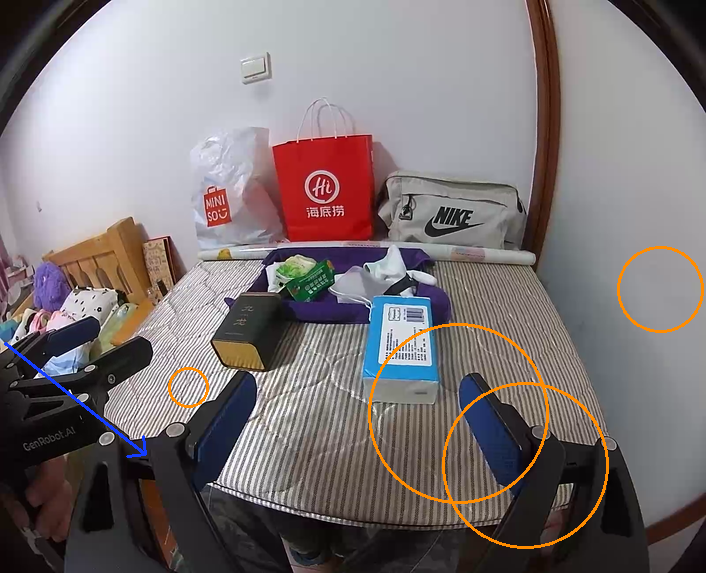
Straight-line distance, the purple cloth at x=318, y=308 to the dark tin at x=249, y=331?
About 12.5 cm
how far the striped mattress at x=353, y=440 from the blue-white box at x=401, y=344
About 13.4 cm
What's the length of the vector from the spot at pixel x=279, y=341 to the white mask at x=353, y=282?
About 16.8 cm
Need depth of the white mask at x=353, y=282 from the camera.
About 49.2 cm
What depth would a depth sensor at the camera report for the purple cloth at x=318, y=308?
About 44.4 cm
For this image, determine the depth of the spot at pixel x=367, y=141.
About 55.5 cm
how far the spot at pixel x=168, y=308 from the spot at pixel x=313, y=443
About 47.4 cm
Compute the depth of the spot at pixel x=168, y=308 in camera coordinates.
About 51.9 cm
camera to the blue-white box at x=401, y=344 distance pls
About 33.4 cm
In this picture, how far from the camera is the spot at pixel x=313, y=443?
About 29.2 cm
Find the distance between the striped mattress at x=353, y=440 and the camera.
About 29.4 cm
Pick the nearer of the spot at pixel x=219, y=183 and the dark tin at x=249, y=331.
The dark tin at x=249, y=331
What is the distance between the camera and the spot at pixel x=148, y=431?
About 28.0 cm
